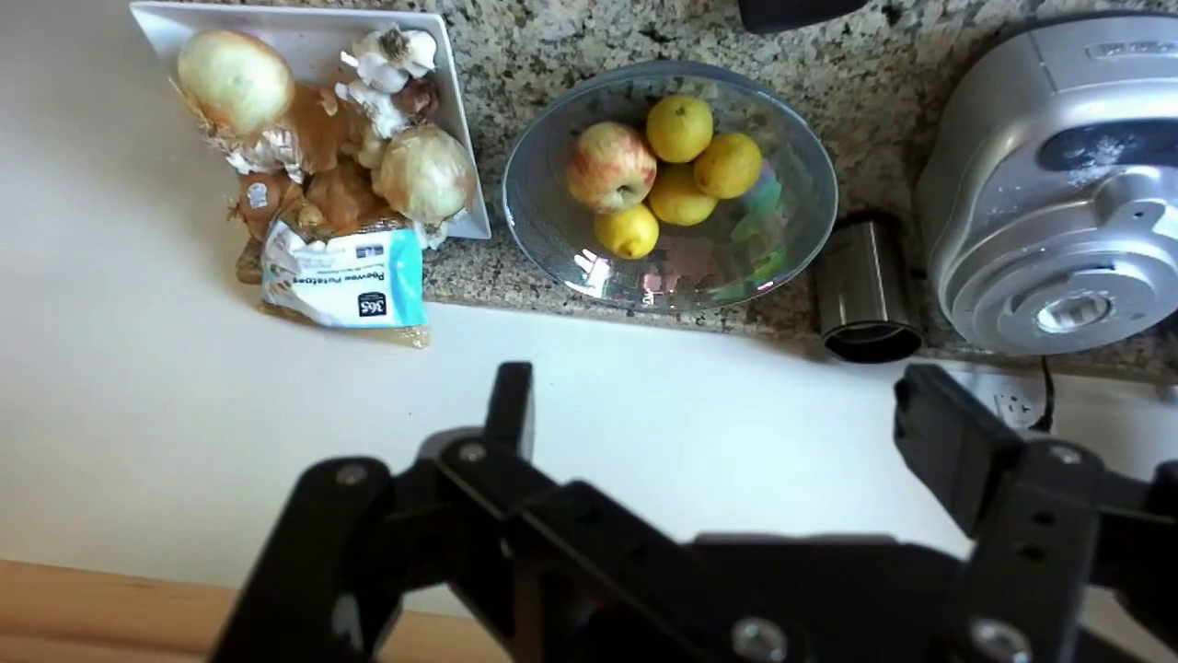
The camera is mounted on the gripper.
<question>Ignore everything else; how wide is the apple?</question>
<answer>3.2in</answer>
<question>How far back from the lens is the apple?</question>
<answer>23.9in</answer>
